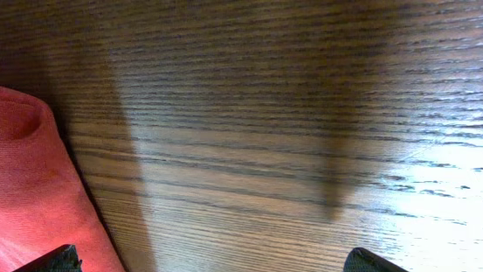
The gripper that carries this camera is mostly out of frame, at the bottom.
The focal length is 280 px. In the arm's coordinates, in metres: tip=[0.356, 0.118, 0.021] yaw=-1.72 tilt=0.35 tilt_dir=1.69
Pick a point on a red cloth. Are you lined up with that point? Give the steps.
Red cloth: at (14, 206)
Going straight down, the gripper lands at: (237, 203)
Error right in the image ≈ -0.098 m
Error up in the image ≈ -0.008 m
Image right, in the arm's axes = (cos(yaw), sin(yaw)) = (cos(-1.72), sin(-1.72)) = (-0.149, -0.989)
Image up, in the arm's axes = (-sin(yaw), cos(yaw)) = (0.989, -0.149)
Move = error right × image right + error up × image up = -0.098 × (-0.149, -0.989) + (-0.008) × (0.989, -0.149) = (0.007, 0.098) m
Goal = tip + move = (0.356, 0.118) + (0.007, 0.098) = (0.363, 0.216) m
Distance to move = √(0.007² + 0.098²) = 0.098 m
Lined up (within 0.02 m)? 0.098 ≥ 0.02, so no
